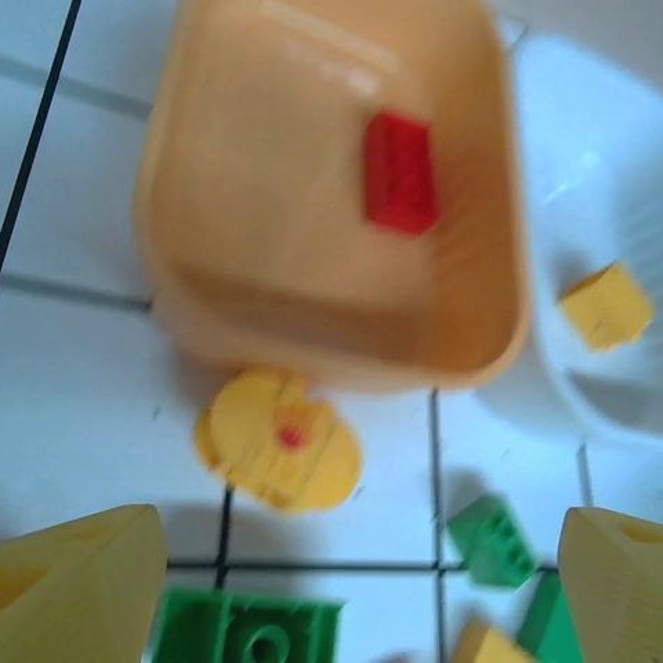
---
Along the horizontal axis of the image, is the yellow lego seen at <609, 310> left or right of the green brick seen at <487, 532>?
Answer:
Right
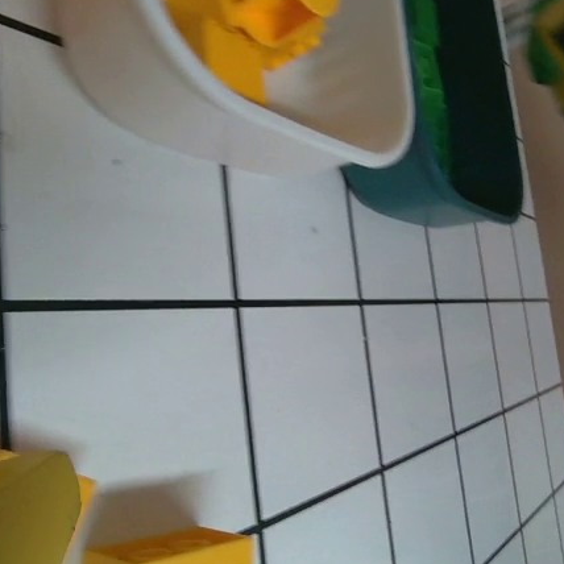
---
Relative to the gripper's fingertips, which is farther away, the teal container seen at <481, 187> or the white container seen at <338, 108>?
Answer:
The teal container
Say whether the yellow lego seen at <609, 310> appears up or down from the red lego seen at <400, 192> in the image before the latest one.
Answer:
Down
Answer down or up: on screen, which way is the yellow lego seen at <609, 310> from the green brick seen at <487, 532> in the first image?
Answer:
Up
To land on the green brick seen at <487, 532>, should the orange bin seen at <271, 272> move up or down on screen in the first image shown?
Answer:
Down
